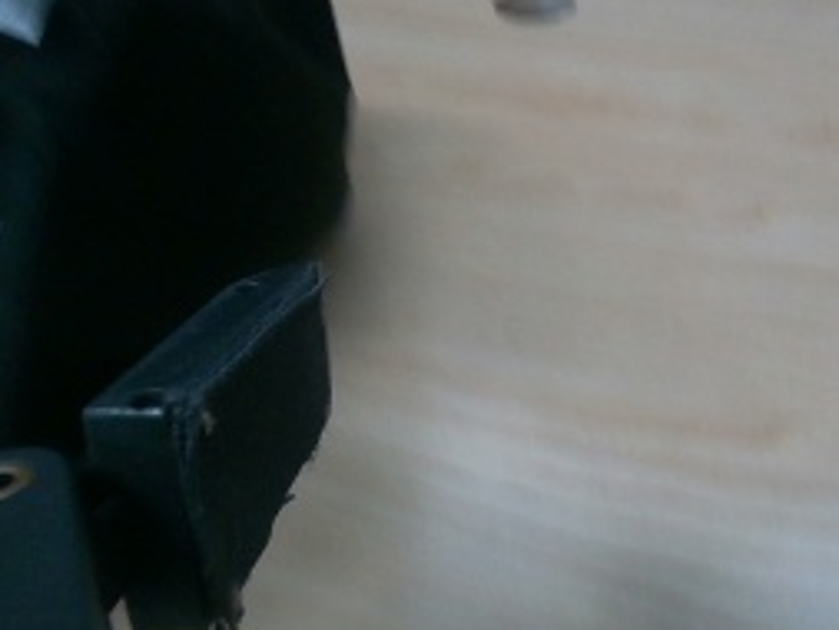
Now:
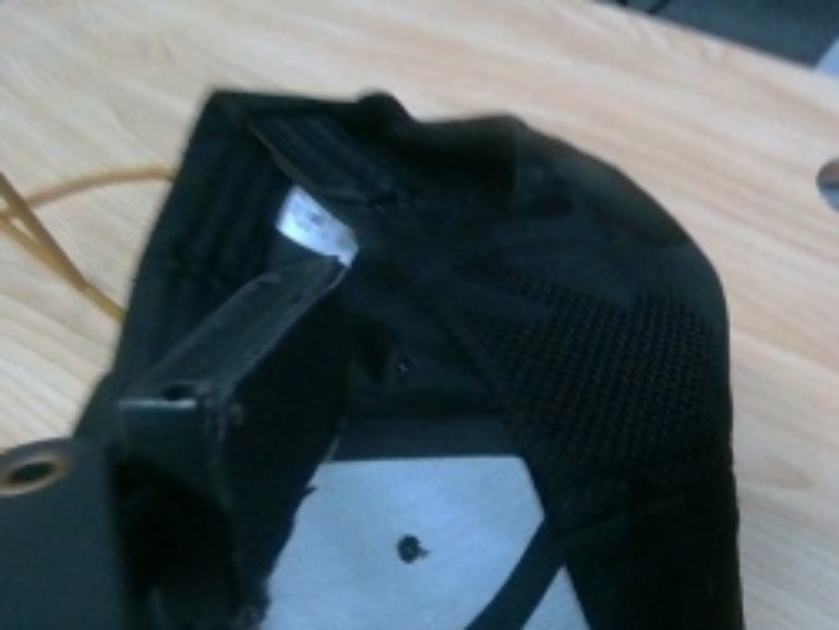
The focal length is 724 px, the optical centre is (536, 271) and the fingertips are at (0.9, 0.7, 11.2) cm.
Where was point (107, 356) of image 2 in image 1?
out of view
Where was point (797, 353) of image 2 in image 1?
[478, 108]
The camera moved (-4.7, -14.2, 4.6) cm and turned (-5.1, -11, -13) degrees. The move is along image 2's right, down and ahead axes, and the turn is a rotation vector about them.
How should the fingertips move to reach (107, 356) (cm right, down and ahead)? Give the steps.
Match in image 1: out of view, so can't triangulate
Depth by eye: about 29.4 cm
Right of the camera: about -17.6 cm
Down from the camera: about 3.5 cm
Offset = (right, down, depth) - fingertips = (-17.6, 3.5, 29.4) - (0.9, 0.7, 11.2) = (-18.5, 2.8, 18.2) cm
Would closing now pinch that exact spot? no
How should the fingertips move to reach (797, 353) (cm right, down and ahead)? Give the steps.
Match in image 1: (478, 108)
Lens distortion: small
Corrected for the turn = (478, 108) rotated by (5.1, 11, 13) degrees = (664, 44)
Shift in y = 44 - 353 = -309 px
Pixels from centre = 44 - 271 = -227 px
Depth = (focal length * move down - pixels from centre * move ahead) / shift = (724 * (-14.2) - (-227) * 4.6) / (-309) = (-10280.8 - (-1044.2)) / (-309) = -9236.6 / (-309) = 29.9 cm
Right of the camera = (x - centre x) * depth / focal length = (797 - 536) * 29.9 / 724 = 10.8 cm
Down from the camera = (y - centre y) * depth / focal length = (353 - 271) * 29.9 / 724 = 3.4 cm
Offset = (right, down, depth) - fingertips = (10.8, 3.4, 29.9) - (0.9, 0.7, 11.2) = (9.9, 2.7, 18.7) cm
Would closing now pinch that exact spot? no
